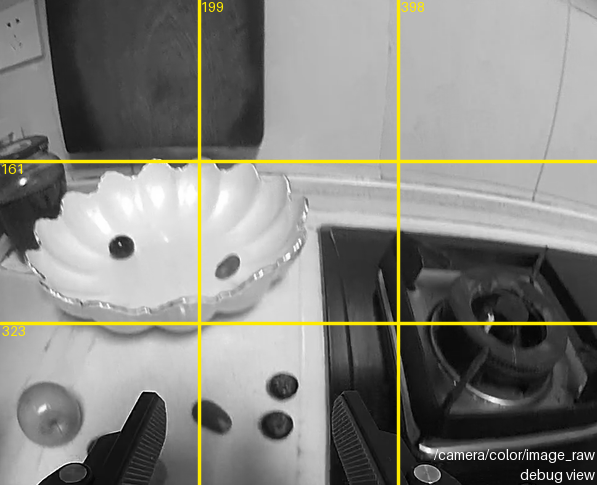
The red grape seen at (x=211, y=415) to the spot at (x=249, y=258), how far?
The distance is about 7in.
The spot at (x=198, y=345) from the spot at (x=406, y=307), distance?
7in
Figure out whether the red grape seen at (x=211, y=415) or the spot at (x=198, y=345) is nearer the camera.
The red grape seen at (x=211, y=415) is nearer.
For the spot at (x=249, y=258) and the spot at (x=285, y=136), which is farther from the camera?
My answer is the spot at (x=285, y=136).
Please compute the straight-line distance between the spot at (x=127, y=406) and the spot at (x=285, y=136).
That's roughly 14in.
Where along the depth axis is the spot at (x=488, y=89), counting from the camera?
17in or so.
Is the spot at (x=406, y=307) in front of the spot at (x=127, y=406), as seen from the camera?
nope
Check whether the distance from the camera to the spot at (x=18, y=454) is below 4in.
nope
